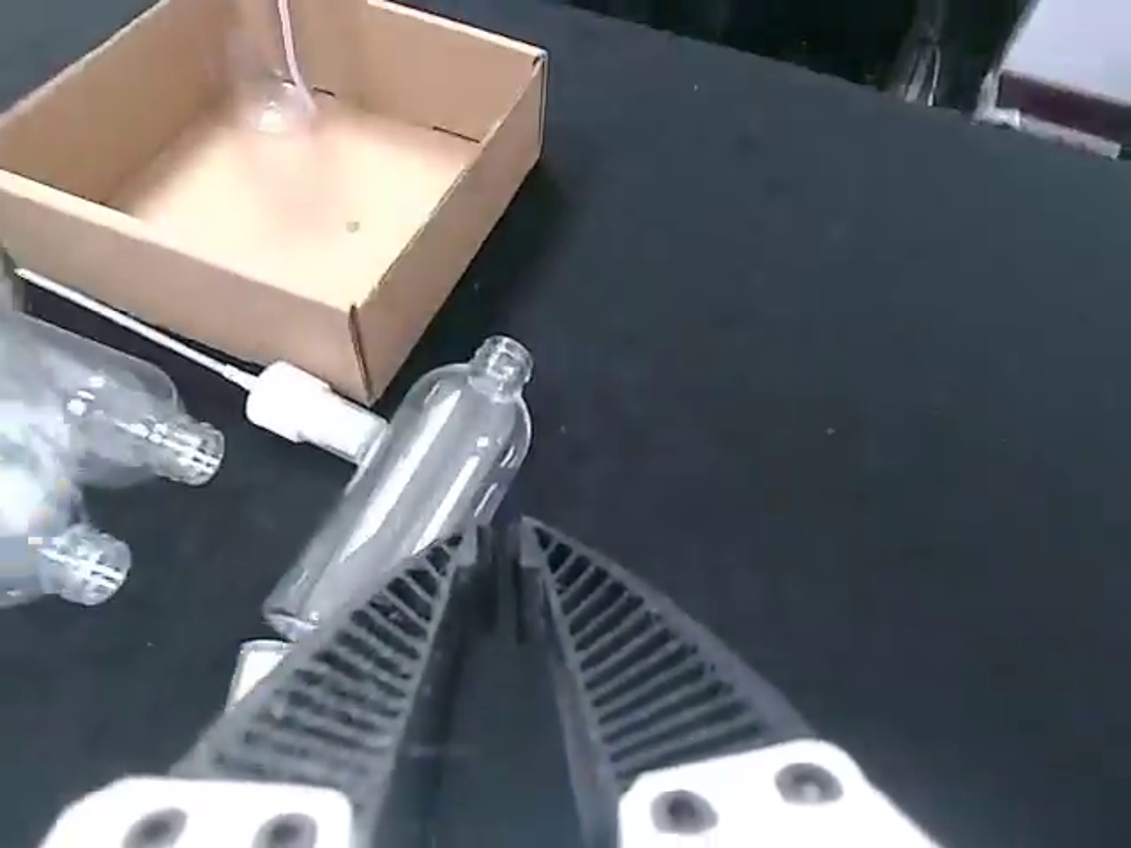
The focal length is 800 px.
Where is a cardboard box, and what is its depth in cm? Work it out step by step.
Position in the image: (425, 265)
Endpoints: (48, 81), (485, 238)
Span in the image = √((485 − 48)² + (238 − 81)²) = 464 px
Real span ≈ 15.1 cm
Depth = focal length × real span / span in the image = 800 × 15.1 / 464 = 26.0 cm
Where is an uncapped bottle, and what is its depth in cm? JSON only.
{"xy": [416, 479], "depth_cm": 21.6}
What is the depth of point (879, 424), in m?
0.27
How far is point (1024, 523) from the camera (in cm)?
25.4
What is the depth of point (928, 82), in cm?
142.6
